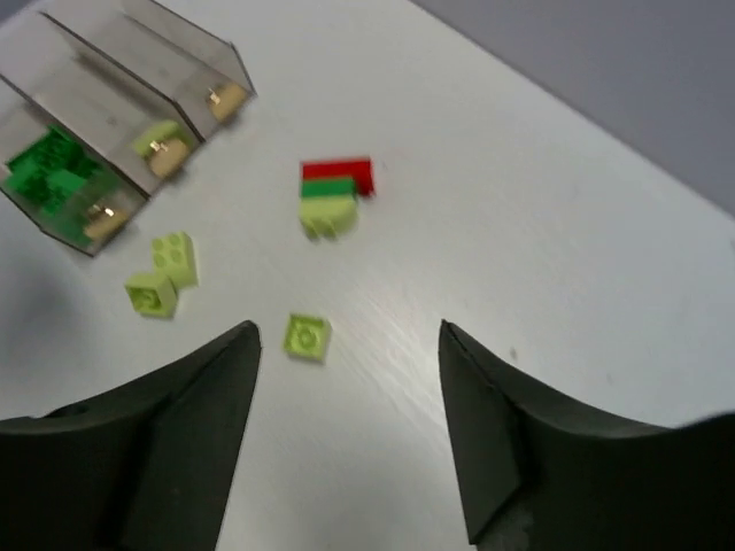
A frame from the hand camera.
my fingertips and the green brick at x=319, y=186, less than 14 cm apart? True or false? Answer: False.
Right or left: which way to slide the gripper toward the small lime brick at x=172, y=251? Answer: Left.
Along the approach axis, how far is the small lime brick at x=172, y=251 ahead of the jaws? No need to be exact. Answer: 19 cm.
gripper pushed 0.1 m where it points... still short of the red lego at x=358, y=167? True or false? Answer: True.
